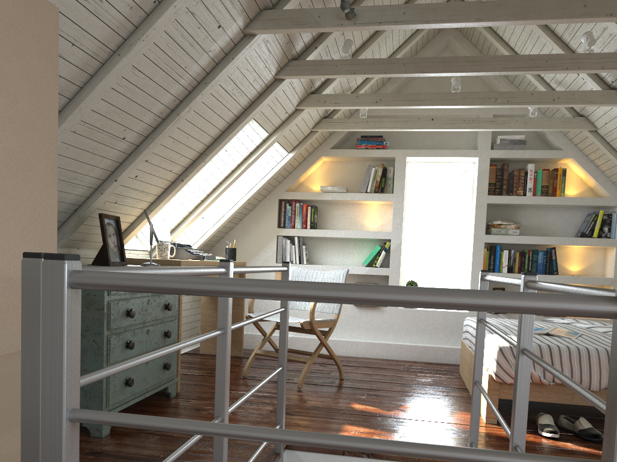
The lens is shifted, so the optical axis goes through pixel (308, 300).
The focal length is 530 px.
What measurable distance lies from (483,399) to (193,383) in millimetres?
1807

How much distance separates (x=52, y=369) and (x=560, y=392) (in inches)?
107

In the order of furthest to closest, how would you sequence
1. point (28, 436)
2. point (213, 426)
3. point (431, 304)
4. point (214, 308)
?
point (214, 308) → point (28, 436) → point (213, 426) → point (431, 304)

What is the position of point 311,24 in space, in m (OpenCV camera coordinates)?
(0.01, -1.24, 2.38)

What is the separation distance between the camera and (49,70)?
1.54m

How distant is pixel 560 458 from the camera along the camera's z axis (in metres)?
0.56

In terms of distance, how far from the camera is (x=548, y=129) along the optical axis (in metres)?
3.89

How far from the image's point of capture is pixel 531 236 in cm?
446

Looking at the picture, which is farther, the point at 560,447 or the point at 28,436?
the point at 560,447

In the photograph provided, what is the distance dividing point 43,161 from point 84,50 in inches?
22.6

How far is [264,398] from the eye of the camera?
10.4 ft

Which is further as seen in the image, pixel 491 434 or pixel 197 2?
pixel 491 434

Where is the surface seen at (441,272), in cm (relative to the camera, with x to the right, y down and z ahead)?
(125, -25, 496)

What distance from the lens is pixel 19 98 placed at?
4.68 feet

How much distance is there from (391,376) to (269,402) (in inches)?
48.5

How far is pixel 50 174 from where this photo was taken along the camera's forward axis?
1.57 m

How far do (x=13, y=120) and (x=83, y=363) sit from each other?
125cm

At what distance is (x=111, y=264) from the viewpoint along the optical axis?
261cm

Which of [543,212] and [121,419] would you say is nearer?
[121,419]

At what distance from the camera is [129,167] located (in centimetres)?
263

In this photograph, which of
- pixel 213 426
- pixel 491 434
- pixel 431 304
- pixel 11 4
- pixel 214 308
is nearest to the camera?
pixel 431 304

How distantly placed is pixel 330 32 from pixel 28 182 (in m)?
2.13

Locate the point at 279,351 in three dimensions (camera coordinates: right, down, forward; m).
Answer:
(-0.12, 0.22, 2.25)
